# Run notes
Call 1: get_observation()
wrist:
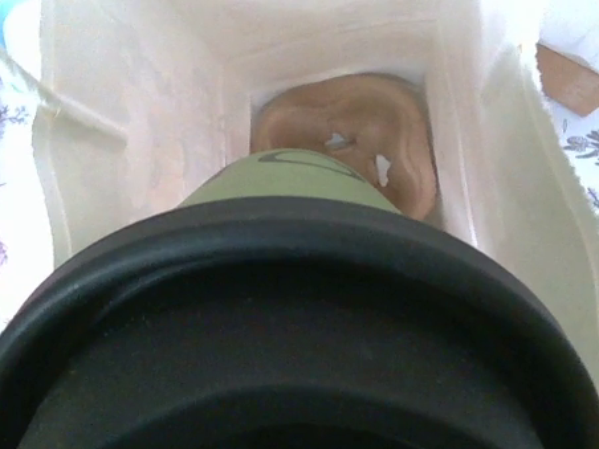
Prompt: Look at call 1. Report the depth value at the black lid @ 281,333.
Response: 52 mm

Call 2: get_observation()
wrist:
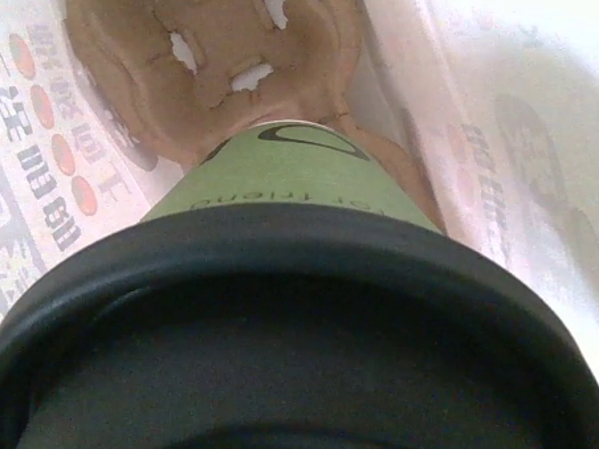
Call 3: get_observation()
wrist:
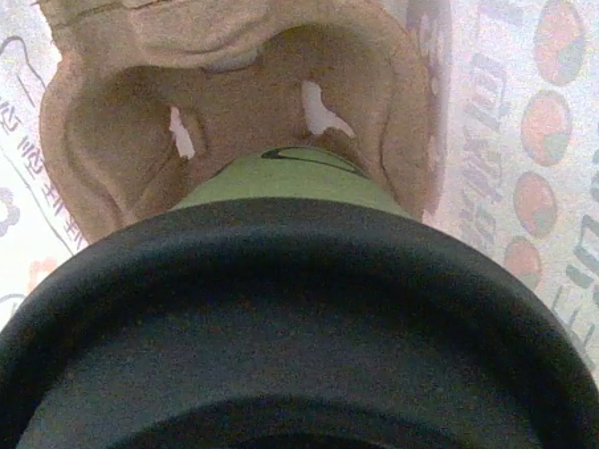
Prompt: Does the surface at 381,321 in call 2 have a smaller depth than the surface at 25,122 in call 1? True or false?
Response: true

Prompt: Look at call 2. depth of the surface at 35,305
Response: 61 mm

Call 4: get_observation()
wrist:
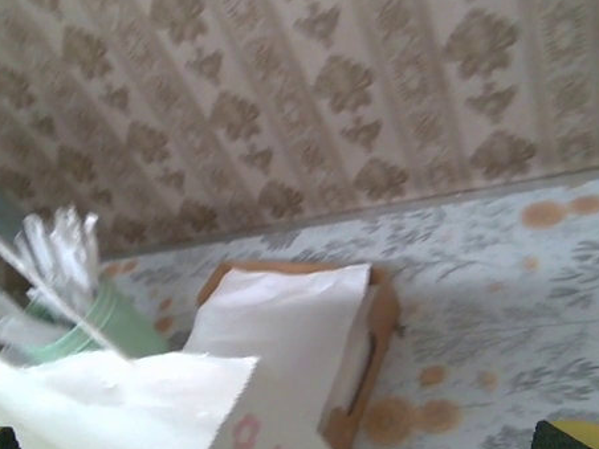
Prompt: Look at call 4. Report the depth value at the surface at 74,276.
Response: 465 mm

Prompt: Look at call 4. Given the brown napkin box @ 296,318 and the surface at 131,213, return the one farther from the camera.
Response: the surface at 131,213

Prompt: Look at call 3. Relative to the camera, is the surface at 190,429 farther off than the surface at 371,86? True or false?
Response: false

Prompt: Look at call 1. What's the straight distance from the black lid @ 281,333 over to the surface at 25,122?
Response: 435 mm

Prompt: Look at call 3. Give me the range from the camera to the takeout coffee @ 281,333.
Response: 55 mm

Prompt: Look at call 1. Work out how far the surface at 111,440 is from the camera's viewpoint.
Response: 46 mm

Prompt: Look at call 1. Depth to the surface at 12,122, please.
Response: 416 mm

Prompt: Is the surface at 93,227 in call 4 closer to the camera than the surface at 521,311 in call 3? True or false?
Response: false

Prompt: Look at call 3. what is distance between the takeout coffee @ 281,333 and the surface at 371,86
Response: 109 mm

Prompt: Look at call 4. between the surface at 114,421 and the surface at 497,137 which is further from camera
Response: the surface at 497,137

